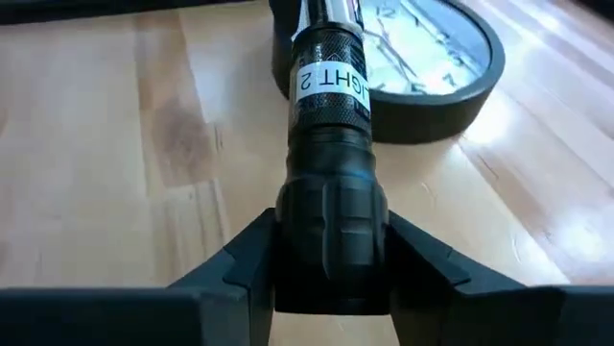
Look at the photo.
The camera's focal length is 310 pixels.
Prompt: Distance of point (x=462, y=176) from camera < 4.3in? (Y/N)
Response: N

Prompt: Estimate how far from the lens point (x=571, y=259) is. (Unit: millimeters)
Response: roughly 198mm

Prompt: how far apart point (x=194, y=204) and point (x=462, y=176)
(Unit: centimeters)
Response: roughly 19.2cm

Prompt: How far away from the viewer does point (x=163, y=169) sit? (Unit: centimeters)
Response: roughly 21.5cm

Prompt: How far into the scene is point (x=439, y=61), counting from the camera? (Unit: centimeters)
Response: roughly 25.8cm

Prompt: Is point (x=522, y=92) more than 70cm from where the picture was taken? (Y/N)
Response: N

